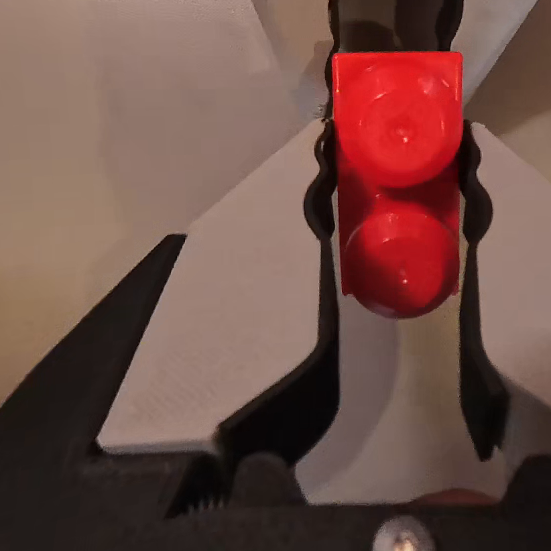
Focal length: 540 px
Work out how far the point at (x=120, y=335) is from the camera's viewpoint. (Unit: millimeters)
It's about 85mm away.
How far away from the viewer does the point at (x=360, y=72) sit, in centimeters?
11.4cm from the camera.
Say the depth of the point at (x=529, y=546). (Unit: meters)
Maybe 0.051m.
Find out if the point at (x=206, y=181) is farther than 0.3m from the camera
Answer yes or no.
No
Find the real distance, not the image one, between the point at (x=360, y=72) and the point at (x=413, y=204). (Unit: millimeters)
Just about 32mm.
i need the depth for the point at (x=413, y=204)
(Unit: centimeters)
Roughly 12.1cm.
